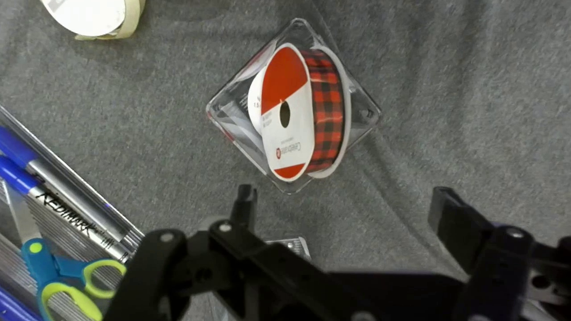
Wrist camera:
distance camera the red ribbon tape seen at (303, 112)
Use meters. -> 0.208 meters
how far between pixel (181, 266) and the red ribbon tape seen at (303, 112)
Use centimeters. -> 13.1 centimeters
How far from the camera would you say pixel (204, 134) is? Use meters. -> 0.331 meters
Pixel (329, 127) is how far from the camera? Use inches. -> 8.0 inches
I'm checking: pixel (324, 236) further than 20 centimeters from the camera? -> Yes
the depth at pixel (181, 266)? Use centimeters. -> 10.3 centimeters
